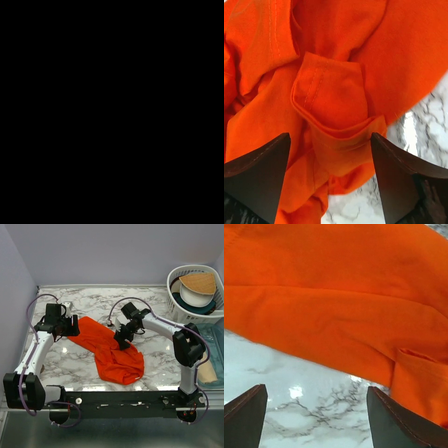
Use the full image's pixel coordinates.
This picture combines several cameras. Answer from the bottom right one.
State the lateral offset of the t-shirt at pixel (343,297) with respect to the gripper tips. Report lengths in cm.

2.6 centimetres to the right

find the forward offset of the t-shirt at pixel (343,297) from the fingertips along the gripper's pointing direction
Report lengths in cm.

14.3 centimetres

